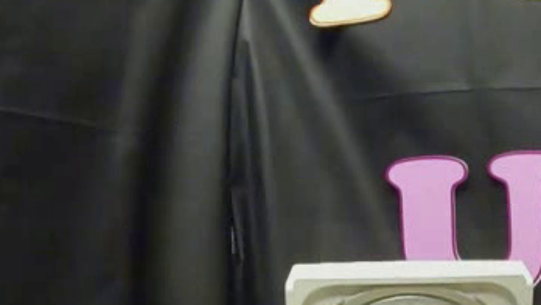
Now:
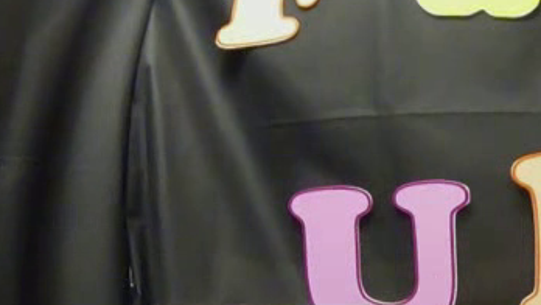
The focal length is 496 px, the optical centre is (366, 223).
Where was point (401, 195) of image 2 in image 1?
[496, 164]
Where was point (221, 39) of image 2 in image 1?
[315, 17]
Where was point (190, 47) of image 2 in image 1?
[283, 24]
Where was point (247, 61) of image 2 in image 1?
[342, 38]
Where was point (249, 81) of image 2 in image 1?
[345, 57]
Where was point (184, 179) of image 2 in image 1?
[286, 151]
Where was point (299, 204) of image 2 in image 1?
[396, 174]
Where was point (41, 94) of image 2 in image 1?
[147, 69]
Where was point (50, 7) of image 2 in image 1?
out of view
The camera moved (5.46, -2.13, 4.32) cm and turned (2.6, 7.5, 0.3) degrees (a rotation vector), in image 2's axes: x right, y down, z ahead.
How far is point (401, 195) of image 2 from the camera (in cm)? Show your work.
Match in image 1: (496, 164)
Lens distortion: too large to triangulate
Estimated depth ≈ 76.1 cm
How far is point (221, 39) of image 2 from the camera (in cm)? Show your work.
Match in image 1: (315, 17)
Lens distortion: too large to triangulate
Estimated depth ≈ 88.4 cm
